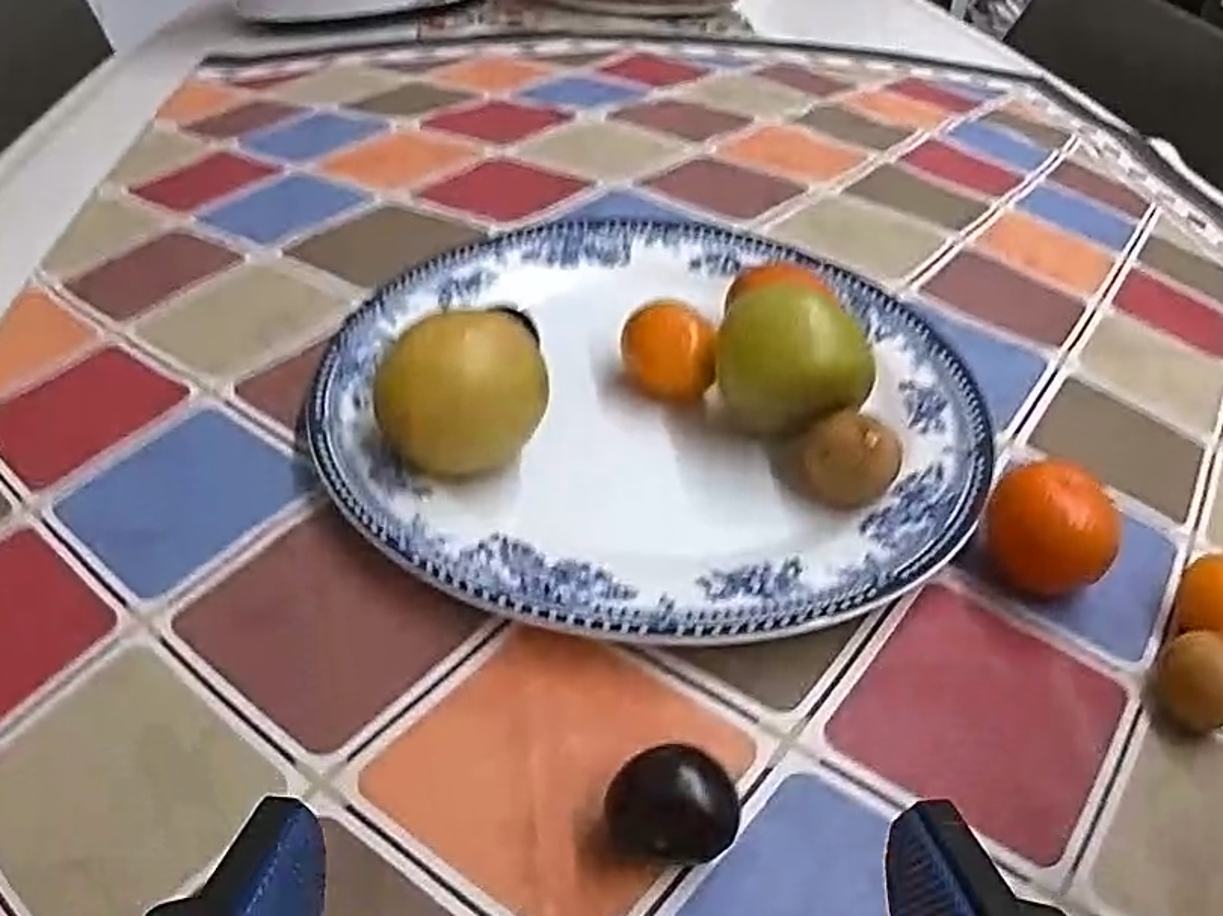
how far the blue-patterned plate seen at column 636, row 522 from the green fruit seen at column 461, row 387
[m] 0.061 meters
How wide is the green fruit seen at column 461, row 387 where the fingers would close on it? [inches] 1.9 inches
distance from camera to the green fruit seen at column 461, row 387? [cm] 23.8 centimeters
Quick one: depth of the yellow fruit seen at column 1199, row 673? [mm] 206 millimeters
